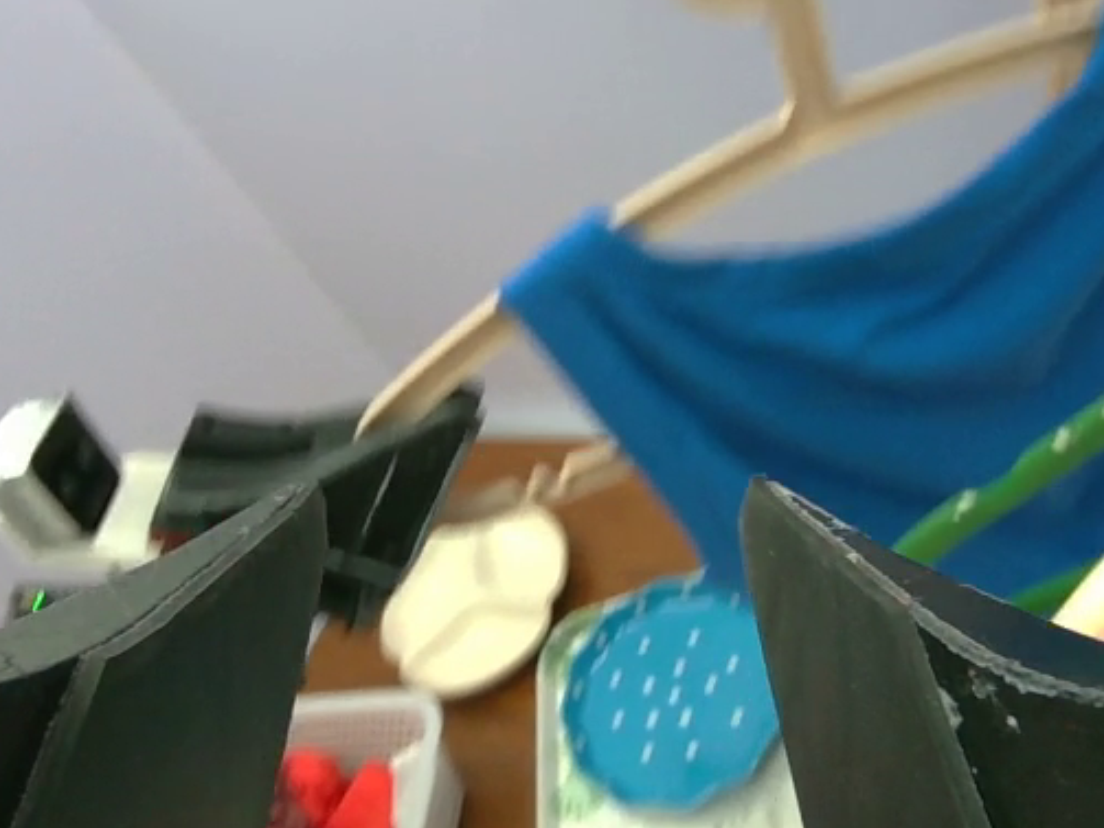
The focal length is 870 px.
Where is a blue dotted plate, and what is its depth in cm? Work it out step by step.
Pixel: (668, 717)
Endpoints: (640, 591), (690, 808)
Apparent size = sqrt((690 - 640)^2 + (808 - 591)^2) = 223 px
True size ≈ 18.8 cm
Distance from the camera = focal length * true size / apparent size = 870 * 18.8 / 223 = 73.3 cm
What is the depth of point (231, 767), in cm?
10.5
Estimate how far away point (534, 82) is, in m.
0.687
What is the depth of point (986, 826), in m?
0.069
